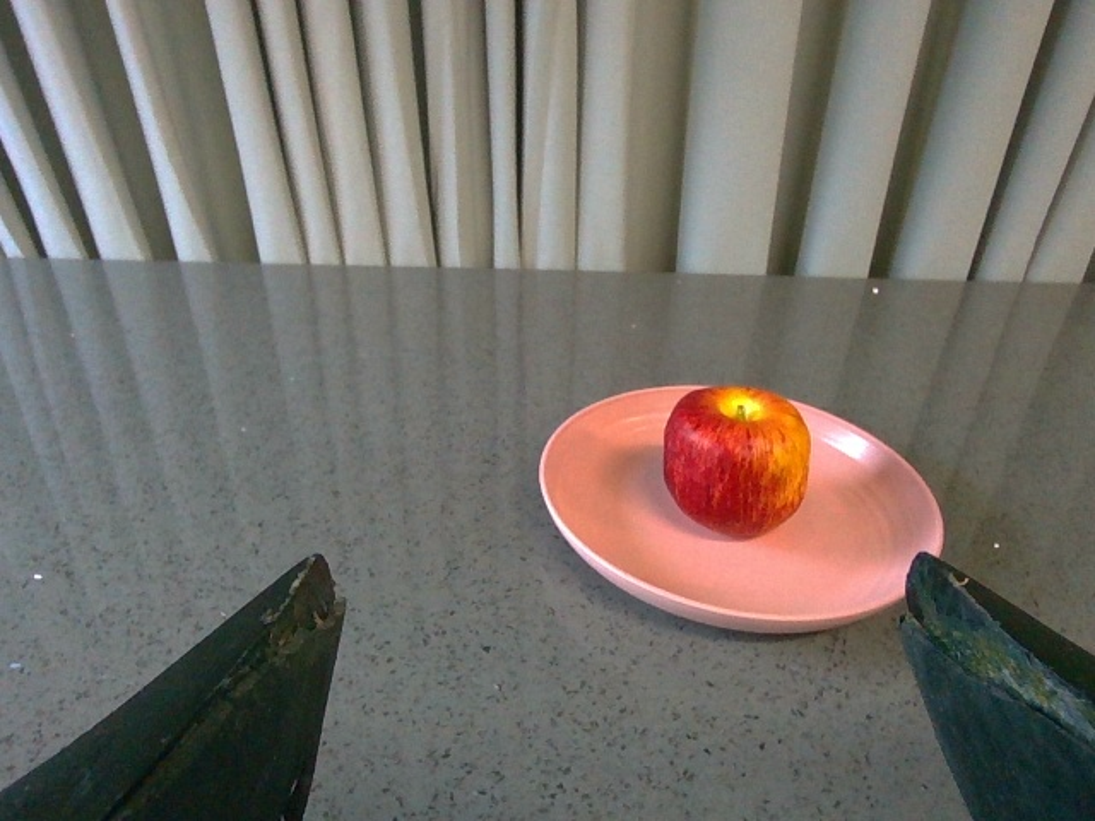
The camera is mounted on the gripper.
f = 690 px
Which 3D move takes the apple near (736, 462) to the plate near (830, 568), stated as camera left/right, up/down and forward/back distances? (in cm)
Right by 4.8cm / down by 5.1cm / forward by 1.4cm.
Is the width of the apple small enough for fingers that open to 4cm?
Nope.
